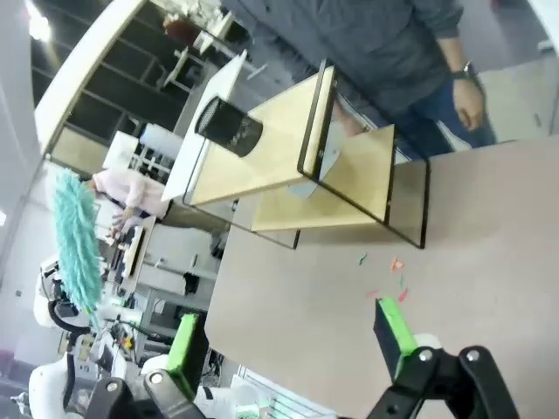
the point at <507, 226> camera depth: 46.2 centimeters
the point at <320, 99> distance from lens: 44.2 centimeters
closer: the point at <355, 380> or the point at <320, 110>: the point at <320, 110>
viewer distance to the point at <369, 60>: 62.4 centimeters
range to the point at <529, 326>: 37.0 centimeters
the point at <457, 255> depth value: 52.7 centimeters
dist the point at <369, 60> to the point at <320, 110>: 31.2 centimeters
